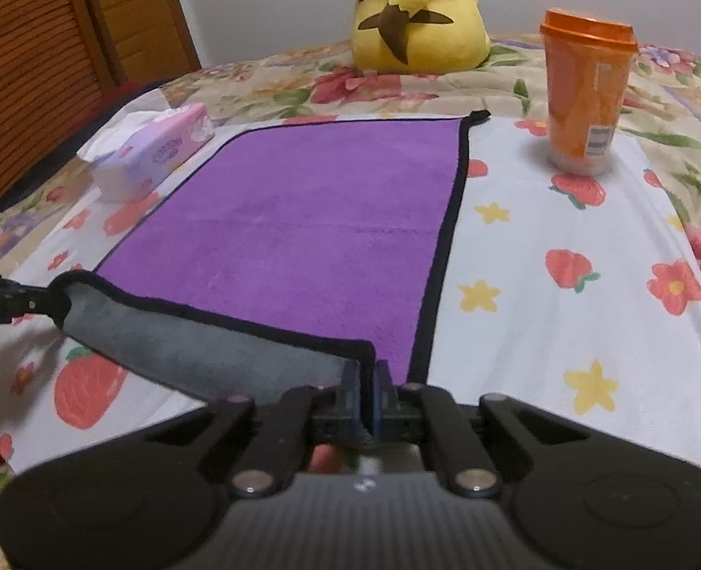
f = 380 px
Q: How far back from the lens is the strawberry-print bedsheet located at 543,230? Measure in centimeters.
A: 23.3 centimeters
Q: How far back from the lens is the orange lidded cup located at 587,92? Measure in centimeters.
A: 21.7 centimeters
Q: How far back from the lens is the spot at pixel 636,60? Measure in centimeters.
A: 51.6 centimeters
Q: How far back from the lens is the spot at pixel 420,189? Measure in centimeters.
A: 28.3 centimeters
